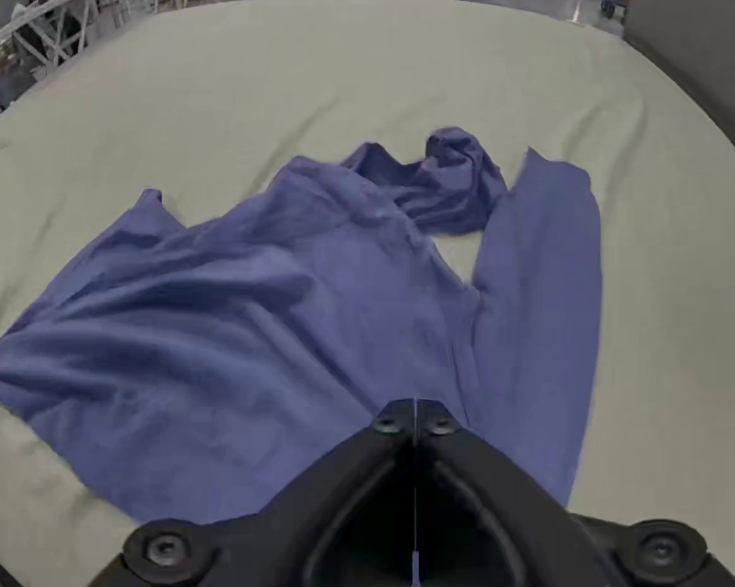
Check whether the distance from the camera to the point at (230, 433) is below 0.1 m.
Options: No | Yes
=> No
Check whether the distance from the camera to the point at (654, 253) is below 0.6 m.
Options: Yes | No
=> Yes
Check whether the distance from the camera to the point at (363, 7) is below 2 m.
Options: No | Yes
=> Yes
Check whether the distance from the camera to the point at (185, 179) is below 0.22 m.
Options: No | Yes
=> No
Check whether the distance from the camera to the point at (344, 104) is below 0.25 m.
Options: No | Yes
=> No
